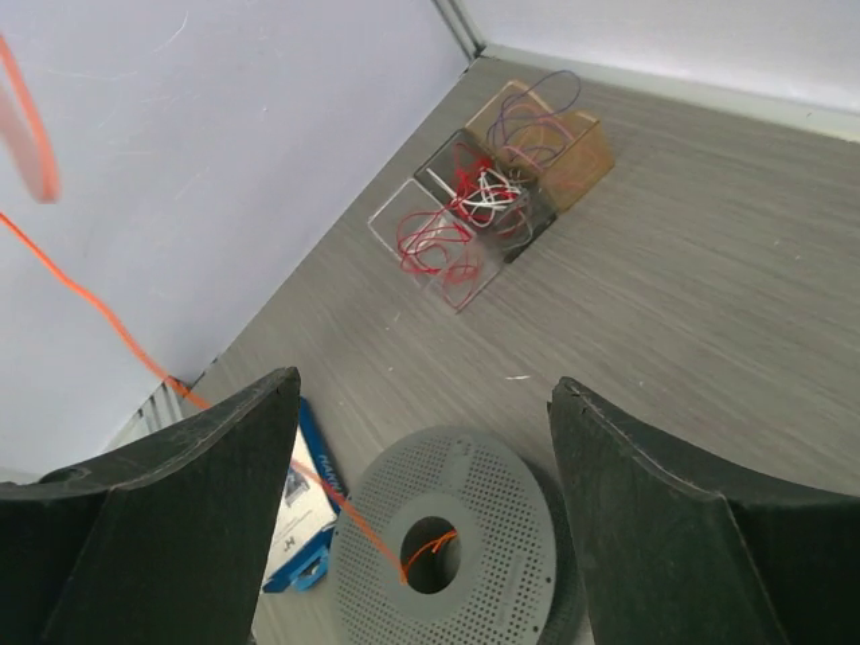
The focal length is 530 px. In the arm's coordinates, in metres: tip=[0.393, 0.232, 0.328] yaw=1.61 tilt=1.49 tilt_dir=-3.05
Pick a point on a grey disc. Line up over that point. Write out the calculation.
Grey disc: pixel (476, 591)
Where the gripper would land: (655, 562)
Gap right in the image ≈ -0.111 m
Gap up in the image ≈ -0.019 m
Image right, in the arm's axes = (cos(yaw), sin(yaw)) = (cos(1.61), sin(1.61)) = (-0.039, 0.999)
Image up, in the arm's axes = (-sin(yaw), cos(yaw)) = (-0.999, -0.039)
Move = gap right × image right + gap up × image up = -0.111 × (-0.039, 0.999) + (-0.019) × (-0.999, -0.039) = (0.023, -0.110) m
Goal = tip + move = (0.393, 0.232) + (0.023, -0.110) = (0.416, 0.122) m
Length of the move = √(0.023² + (-0.110)²) = 0.112 m
Lined up before moving (within 0.02 m)? 0.112 ≥ 0.02, so no
